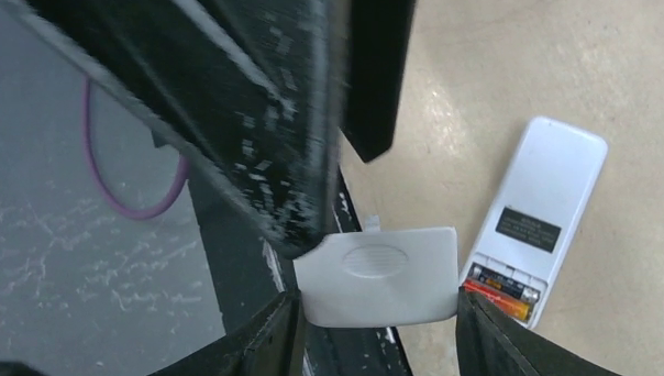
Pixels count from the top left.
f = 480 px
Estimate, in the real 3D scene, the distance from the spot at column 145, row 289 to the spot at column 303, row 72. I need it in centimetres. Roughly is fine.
32 cm

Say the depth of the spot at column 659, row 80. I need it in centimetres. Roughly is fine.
29 cm

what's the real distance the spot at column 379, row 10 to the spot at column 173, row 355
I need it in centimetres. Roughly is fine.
29 cm

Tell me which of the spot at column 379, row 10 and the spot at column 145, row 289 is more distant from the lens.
The spot at column 145, row 289

